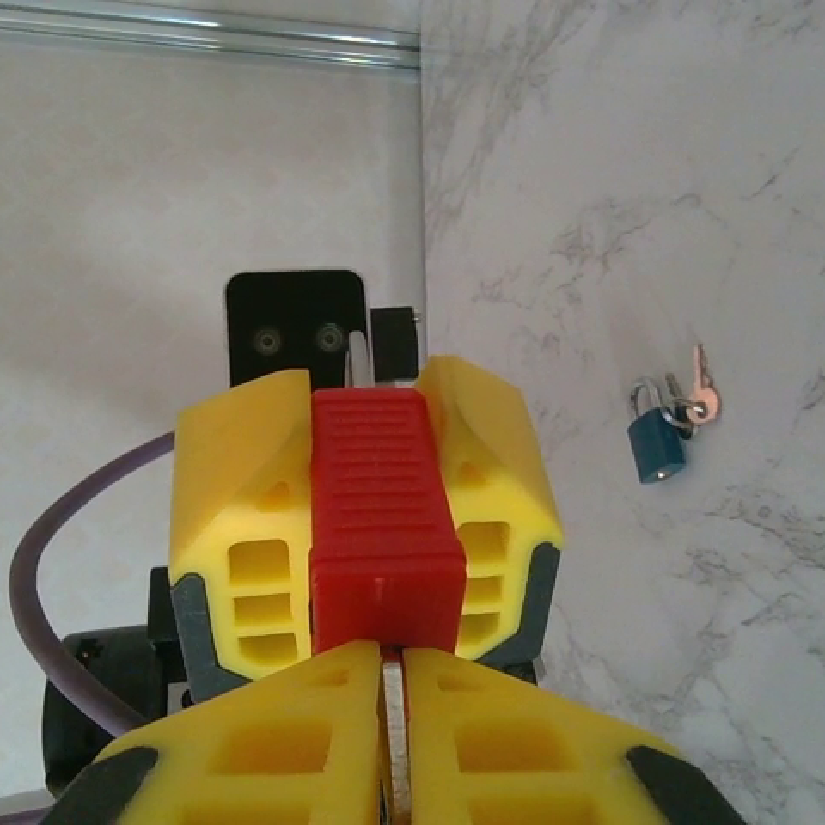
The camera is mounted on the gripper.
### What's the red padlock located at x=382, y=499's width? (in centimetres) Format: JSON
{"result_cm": 1.9}

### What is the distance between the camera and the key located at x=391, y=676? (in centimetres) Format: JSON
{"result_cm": 8.4}

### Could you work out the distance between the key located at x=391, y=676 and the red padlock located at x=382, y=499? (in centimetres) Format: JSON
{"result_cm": 2.4}

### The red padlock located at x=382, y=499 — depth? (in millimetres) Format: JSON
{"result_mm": 96}

